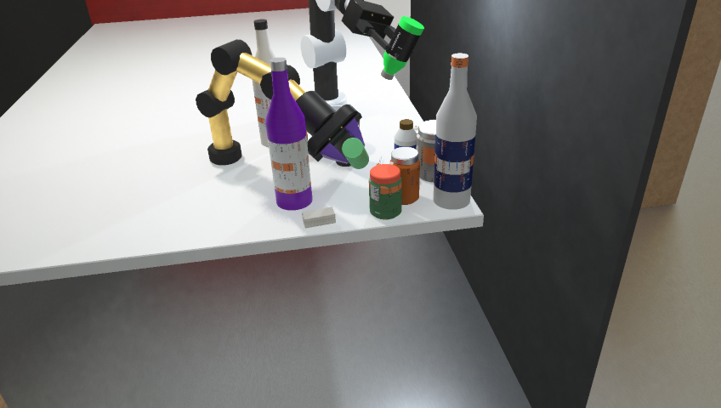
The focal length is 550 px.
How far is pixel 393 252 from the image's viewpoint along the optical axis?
8.261 feet

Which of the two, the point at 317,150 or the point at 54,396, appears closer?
the point at 317,150

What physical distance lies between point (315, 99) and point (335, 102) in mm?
401

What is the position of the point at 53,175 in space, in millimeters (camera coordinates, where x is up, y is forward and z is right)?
(67, 1301, -720)

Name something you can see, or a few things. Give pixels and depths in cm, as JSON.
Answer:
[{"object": "block", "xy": [319, 217], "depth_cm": 107.0}, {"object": "jar", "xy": [385, 191], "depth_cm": 104.9}, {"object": "bottle", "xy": [287, 143], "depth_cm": 105.2}]

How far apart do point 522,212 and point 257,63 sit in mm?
937

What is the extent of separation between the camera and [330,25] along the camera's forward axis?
1.442 m

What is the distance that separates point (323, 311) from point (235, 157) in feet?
3.459

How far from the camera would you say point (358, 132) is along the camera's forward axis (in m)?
1.131

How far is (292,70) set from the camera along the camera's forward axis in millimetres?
1182

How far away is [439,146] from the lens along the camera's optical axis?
1.057 m

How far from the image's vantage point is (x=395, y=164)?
109.1cm

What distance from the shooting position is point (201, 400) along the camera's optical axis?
186.2 cm

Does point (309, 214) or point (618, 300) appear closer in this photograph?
point (309, 214)

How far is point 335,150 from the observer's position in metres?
1.129

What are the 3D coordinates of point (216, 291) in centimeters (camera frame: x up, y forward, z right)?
(-37.1, 233.3, -60.8)

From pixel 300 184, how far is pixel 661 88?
2.274ft

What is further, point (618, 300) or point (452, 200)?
point (618, 300)
